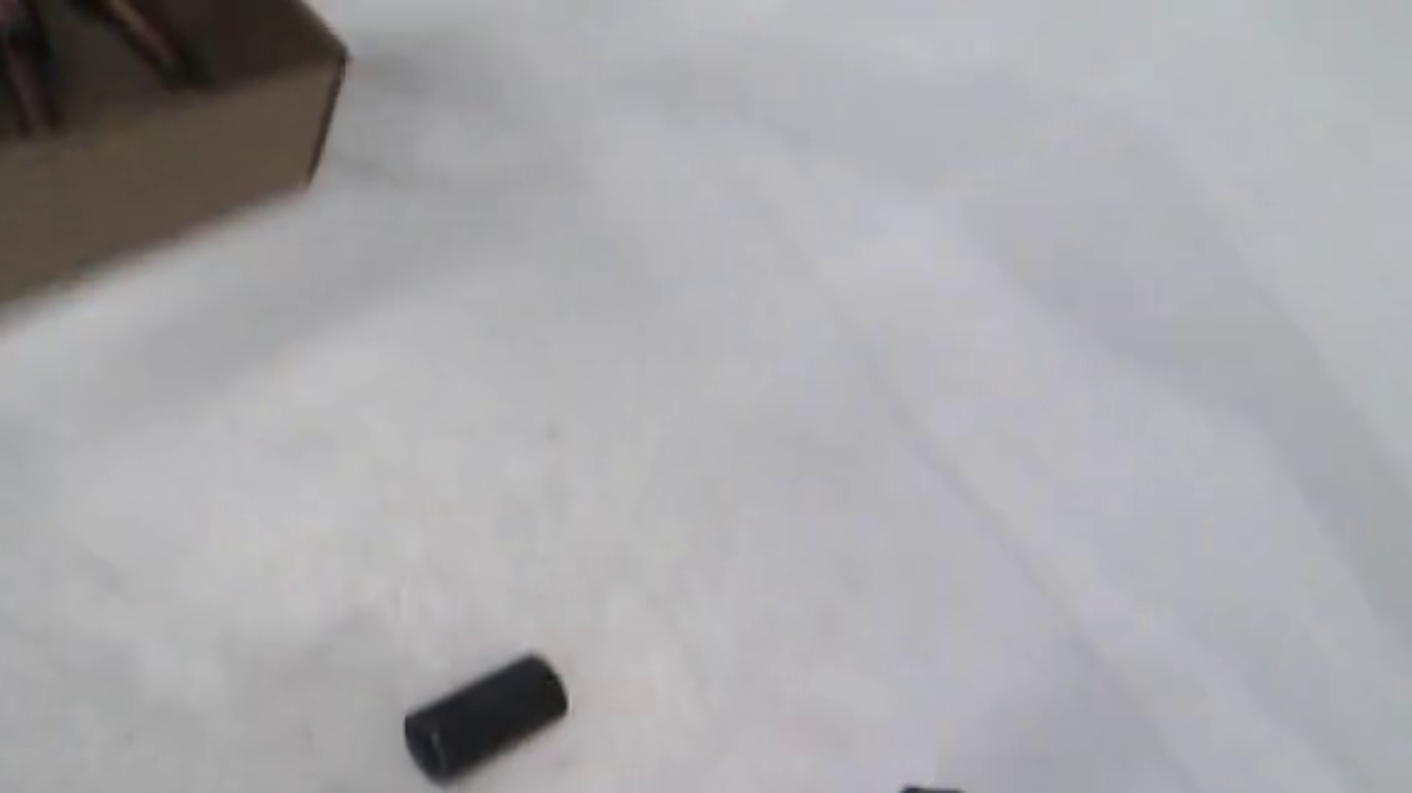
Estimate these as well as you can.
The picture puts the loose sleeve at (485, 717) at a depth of 0.30 meters.
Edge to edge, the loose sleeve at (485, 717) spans 0.02 meters.
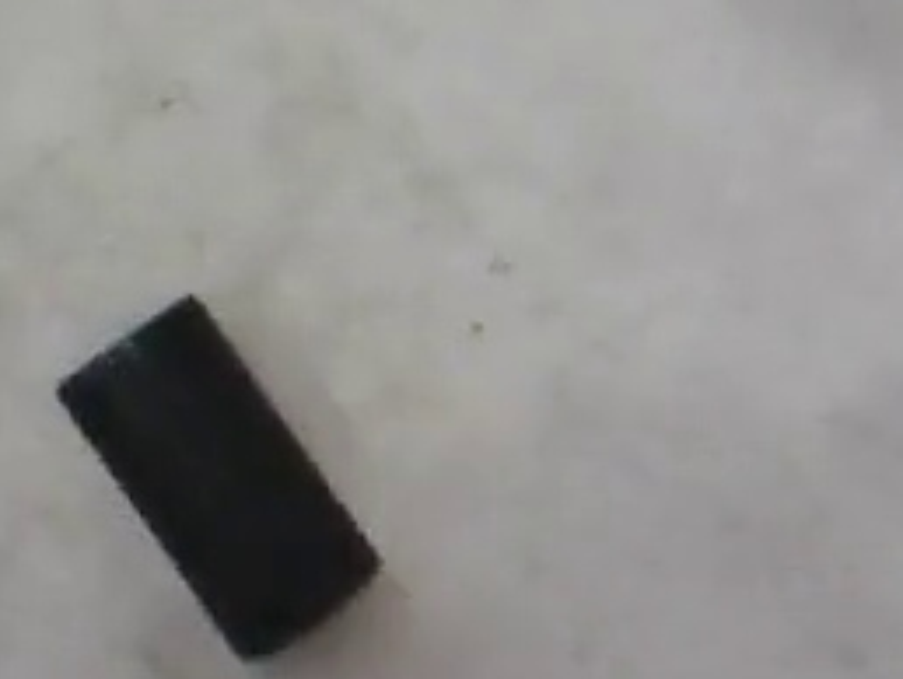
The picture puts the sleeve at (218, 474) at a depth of 0.18 meters.
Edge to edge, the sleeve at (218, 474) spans 0.02 meters.
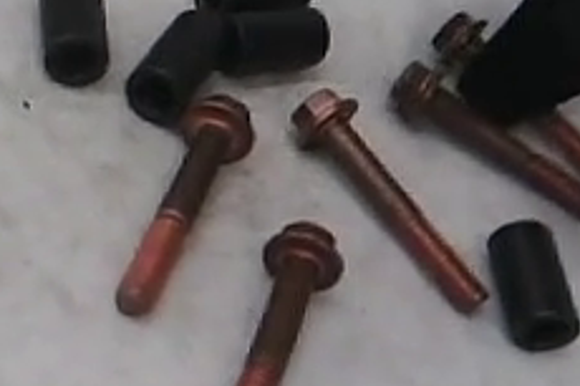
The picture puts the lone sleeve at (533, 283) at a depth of 0.31 meters.
